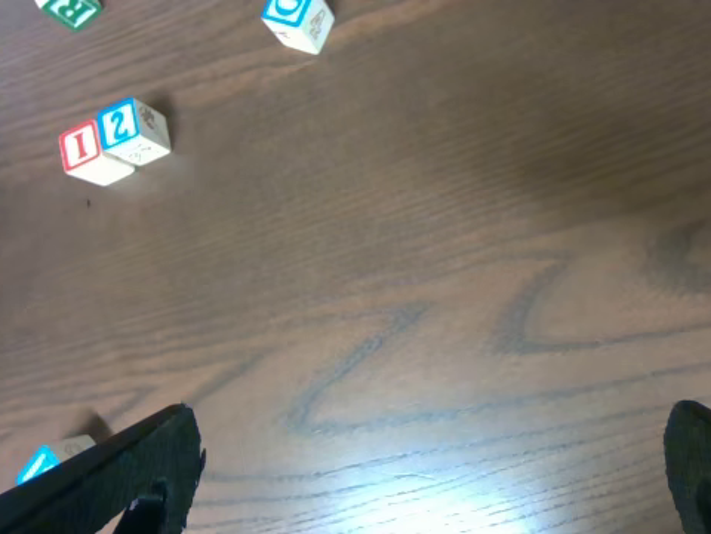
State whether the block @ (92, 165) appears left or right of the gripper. left
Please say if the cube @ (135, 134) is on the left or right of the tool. left
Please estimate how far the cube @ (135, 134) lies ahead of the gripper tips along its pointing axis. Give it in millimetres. ~242 millimetres
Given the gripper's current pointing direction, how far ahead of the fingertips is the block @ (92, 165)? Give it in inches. ~9.6 inches
